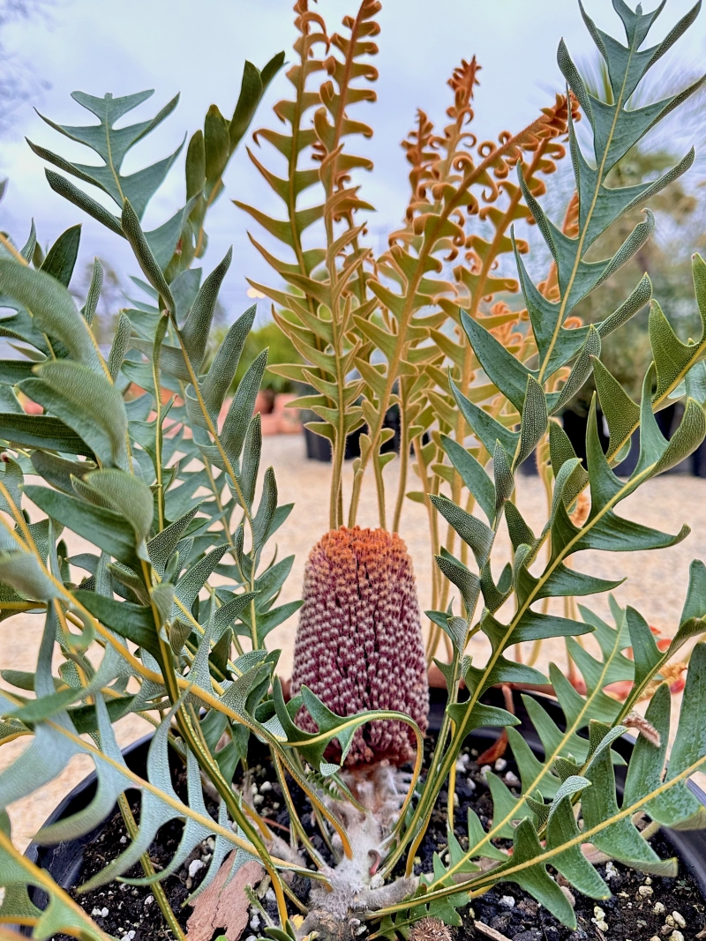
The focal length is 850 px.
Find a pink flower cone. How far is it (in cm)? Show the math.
Pixel: (364, 639)
Edges: (349, 530), (379, 759)
Apparent size = √((379 − 349)² + (759 − 530)²) = 231 px
Physical size ≈ 10.8 cm
Distance from the camera = focal length × physical size ÷ apparent size = 850 × 10.8 ÷ 231 = 39.7 cm
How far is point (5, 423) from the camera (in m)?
0.261
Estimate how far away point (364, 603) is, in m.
0.393
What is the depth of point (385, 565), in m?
0.398
